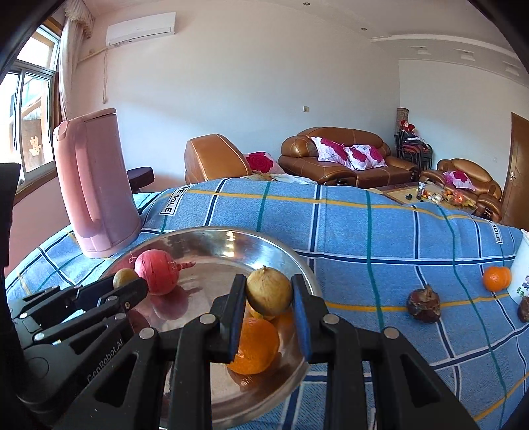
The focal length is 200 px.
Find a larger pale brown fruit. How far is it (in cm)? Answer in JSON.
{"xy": [269, 291], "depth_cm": 10.6}
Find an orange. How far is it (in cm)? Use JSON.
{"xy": [256, 345], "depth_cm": 12.0}
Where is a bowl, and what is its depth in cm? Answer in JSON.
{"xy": [212, 236], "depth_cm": 25.6}
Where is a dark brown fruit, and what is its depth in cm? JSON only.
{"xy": [423, 305], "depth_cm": 14.9}
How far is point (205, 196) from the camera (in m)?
0.317
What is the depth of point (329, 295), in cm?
20.2
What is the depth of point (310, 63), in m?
2.128
